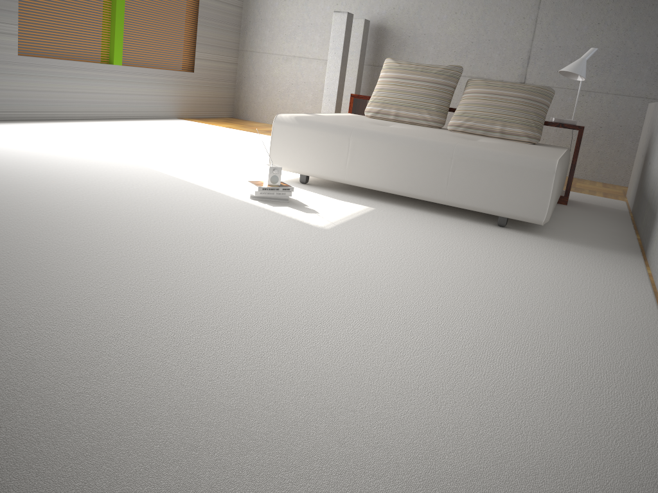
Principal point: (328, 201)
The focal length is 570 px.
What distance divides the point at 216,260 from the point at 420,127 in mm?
3026

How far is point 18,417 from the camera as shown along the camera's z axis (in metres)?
1.31

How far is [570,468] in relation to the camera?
1.39 metres

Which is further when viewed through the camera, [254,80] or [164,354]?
[254,80]

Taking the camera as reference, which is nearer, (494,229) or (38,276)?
(38,276)

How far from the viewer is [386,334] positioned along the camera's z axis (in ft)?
6.58

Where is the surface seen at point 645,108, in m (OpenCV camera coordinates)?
(3.81, -1.12, 6.84)

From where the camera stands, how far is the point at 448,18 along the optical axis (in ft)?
25.1

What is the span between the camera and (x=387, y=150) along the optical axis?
13.4 feet

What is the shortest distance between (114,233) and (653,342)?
2381mm

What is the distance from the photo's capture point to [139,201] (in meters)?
3.36

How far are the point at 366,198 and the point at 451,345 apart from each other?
2.36 metres

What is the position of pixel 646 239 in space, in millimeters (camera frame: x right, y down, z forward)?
(2109, 257, 3771)

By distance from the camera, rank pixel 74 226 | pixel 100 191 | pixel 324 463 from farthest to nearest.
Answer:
pixel 100 191 > pixel 74 226 > pixel 324 463

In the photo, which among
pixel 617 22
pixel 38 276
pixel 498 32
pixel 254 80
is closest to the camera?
pixel 38 276

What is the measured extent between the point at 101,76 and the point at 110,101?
0.33 meters

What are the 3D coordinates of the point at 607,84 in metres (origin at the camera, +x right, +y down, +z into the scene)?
(3.42, -1.43, 6.97)

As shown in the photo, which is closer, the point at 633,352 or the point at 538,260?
the point at 633,352

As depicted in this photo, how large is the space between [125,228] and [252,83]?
6606 mm

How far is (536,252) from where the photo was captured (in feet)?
11.1

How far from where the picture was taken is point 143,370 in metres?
1.58

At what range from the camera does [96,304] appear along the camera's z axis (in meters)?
1.94

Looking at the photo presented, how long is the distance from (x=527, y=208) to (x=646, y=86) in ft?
13.7
